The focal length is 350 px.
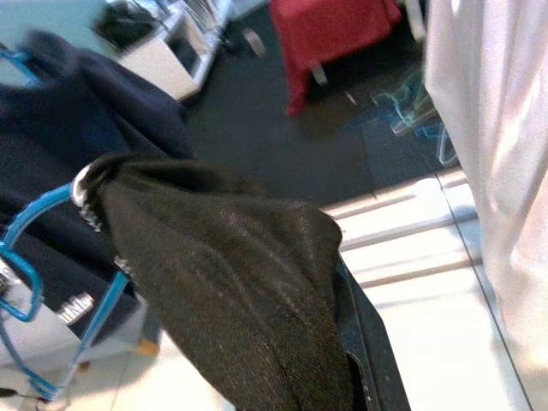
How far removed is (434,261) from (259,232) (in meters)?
0.90

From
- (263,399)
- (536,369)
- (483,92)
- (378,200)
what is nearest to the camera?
(263,399)

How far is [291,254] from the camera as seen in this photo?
7.7 centimetres

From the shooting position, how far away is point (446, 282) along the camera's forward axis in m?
0.83

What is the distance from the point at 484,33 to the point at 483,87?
2.14 inches

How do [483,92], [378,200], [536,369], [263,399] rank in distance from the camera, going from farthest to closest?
[378,200], [536,369], [483,92], [263,399]

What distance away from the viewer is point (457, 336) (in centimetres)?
75.1

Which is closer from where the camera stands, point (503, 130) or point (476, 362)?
point (503, 130)

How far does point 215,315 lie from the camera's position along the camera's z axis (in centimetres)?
7.1

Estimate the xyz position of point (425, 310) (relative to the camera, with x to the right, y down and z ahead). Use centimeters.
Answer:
(36.1, 25.9, 81.4)

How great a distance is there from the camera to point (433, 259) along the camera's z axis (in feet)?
2.88

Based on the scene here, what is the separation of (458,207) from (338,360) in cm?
98.7

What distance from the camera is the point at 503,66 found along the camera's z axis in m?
0.32

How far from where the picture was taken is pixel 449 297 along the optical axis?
0.81 meters

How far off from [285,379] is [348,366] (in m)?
0.01

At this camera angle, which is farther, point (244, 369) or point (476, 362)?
point (476, 362)

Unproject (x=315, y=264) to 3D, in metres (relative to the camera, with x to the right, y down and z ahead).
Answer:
(0.009, 0.014, 0.075)

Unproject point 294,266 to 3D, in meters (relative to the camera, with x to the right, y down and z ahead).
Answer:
(0.004, 0.014, 0.075)

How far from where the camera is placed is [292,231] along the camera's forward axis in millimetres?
82

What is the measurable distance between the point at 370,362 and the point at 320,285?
0.056 ft

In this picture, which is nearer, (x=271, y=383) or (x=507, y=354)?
(x=271, y=383)

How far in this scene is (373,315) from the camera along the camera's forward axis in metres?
0.08

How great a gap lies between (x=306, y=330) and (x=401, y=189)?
1.07m
